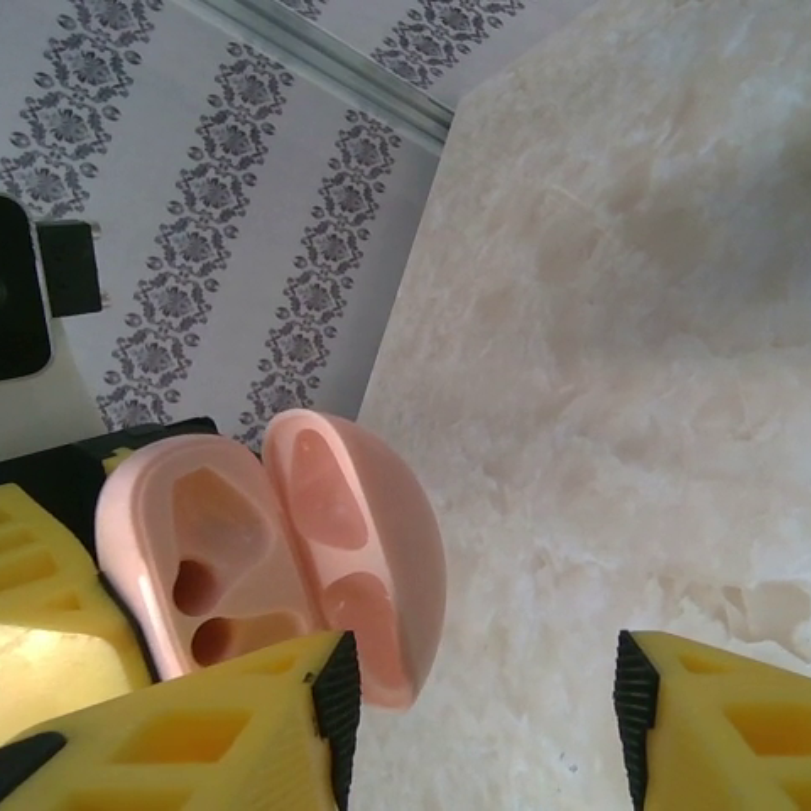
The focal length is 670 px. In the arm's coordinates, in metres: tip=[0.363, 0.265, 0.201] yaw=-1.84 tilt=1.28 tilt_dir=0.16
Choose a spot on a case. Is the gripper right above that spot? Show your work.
Case: at (215, 558)
Spot straight below the gripper: right of the image
Error right in the image ≈ -0.020 m
Error up in the image ≈ 0.014 m
Image right, in the arm's axes = (cos(yaw), sin(yaw)) = (cos(-1.84), sin(-1.84)) = (-0.266, -0.964)
Image up, in the arm's axes = (-sin(yaw), cos(yaw)) = (0.964, -0.266)
Move = error right × image right + error up × image up = -0.020 × (-0.266, -0.964) + 0.014 × (0.964, -0.266) = (0.019, 0.016) m
Target = tip + move = (0.363, 0.265) + (0.019, 0.016) = (0.382, 0.281) m
Distance to move = √(0.019² + 0.016²) = 0.025 m
Lined up (within 0.02 m)? 0.025 ≥ 0.02, so no
